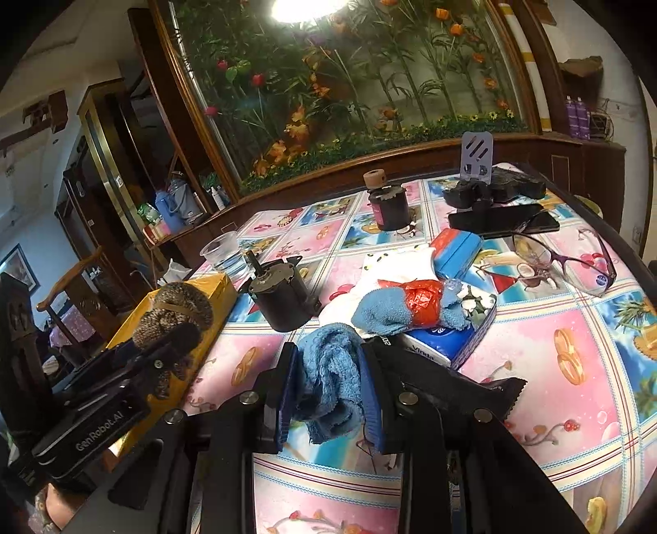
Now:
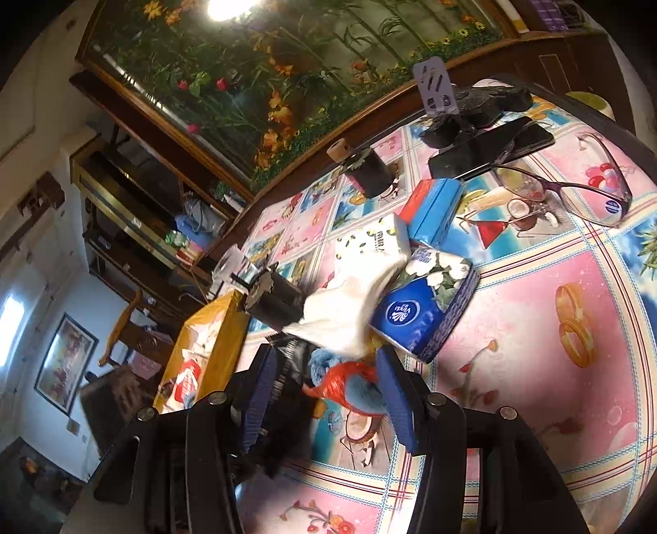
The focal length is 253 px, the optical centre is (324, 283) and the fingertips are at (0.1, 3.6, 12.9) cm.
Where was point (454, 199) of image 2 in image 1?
[474, 251]
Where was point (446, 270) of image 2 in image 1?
[478, 299]
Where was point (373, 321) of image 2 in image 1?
[409, 331]
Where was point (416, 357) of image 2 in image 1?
[450, 364]
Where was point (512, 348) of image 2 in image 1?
[523, 368]
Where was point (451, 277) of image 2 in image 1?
[482, 305]
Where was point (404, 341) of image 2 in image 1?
[439, 350]
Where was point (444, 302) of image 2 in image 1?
[477, 323]
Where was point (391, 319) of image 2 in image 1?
[430, 331]
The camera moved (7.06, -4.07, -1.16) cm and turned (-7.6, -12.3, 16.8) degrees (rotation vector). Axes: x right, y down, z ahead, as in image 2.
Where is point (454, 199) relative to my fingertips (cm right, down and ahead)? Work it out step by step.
Match in image 1: (474, 251)
Lens distortion: too large to triangulate
Depth ≈ 20.8 cm
Right of the camera ≈ 12.4 cm
Down from the camera ≈ -8.1 cm
Offset = (right, down, depth) − fingertips = (12.4, -8.1, 20.8) − (0.1, 3.6, 12.9) = (12.3, -11.7, 7.9) cm
If I closed now, would that point be between the fingertips? no
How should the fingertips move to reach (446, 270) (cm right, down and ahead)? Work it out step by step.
Match in image 1: (478, 299)
Lens distortion: too large to triangulate
Depth ≈ 15.4 cm
Right of the camera ≈ 8.1 cm
Down from the camera ≈ -0.9 cm
Offset = (right, down, depth) − fingertips = (8.1, -0.9, 15.4) − (0.1, 3.6, 12.9) = (8.0, -4.5, 2.5) cm
If I closed now, would that point be between the fingertips? no
